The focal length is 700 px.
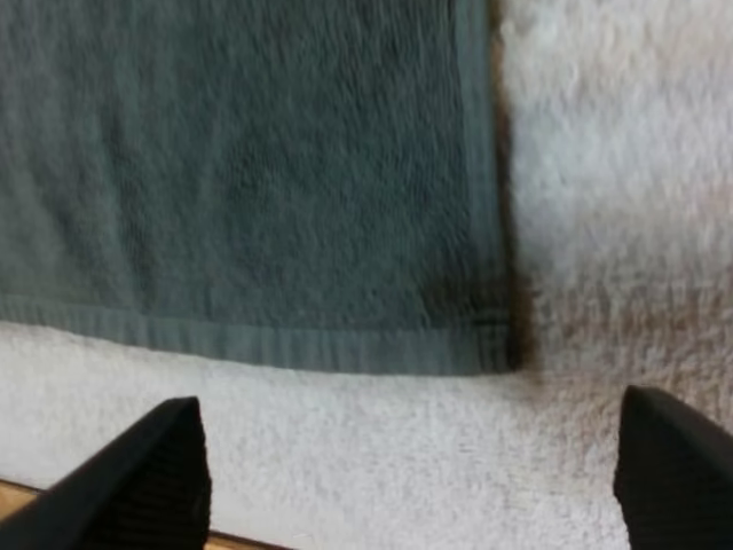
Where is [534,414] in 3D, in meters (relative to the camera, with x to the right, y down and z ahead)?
(0.040, 0.032, 0.176)

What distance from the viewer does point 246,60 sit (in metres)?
0.212

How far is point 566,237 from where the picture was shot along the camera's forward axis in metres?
0.163

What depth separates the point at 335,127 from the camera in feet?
0.645

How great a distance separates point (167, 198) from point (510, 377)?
13.6 centimetres

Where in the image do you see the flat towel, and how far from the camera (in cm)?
[252,171], 21.8 cm

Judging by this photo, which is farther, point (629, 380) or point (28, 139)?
point (28, 139)

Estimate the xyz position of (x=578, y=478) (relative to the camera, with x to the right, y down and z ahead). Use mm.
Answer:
(50, 47, 172)

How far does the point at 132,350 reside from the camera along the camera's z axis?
272 millimetres

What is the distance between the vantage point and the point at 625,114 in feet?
0.498

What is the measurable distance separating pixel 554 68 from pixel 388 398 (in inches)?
3.92

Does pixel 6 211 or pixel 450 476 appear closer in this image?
pixel 450 476

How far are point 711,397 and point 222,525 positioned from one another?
7.01 inches

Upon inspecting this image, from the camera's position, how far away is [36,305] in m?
0.307

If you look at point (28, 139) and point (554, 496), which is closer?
point (554, 496)

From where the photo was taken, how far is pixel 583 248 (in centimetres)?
16.2

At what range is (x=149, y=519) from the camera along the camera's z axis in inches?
3.33

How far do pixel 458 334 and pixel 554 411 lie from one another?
0.102 feet
